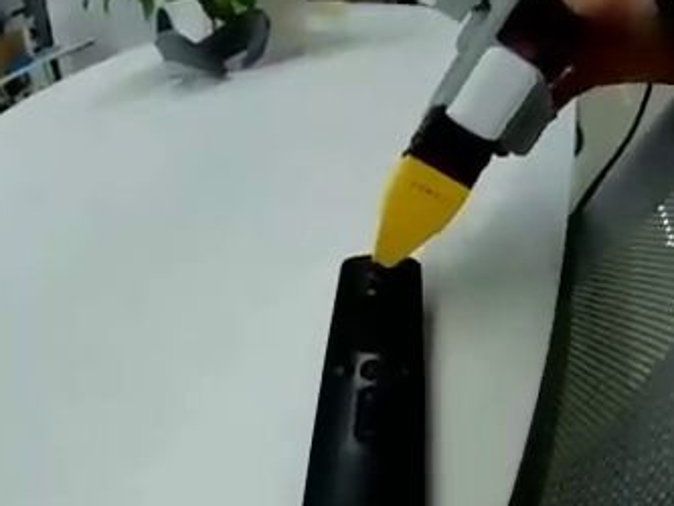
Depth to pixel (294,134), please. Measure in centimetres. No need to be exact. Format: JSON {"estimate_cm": 35}
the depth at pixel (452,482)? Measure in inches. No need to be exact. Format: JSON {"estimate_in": 5}
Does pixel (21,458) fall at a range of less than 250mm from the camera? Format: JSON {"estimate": true}
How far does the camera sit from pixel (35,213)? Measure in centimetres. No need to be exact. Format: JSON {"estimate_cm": 30}
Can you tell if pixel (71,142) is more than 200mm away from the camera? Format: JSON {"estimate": true}
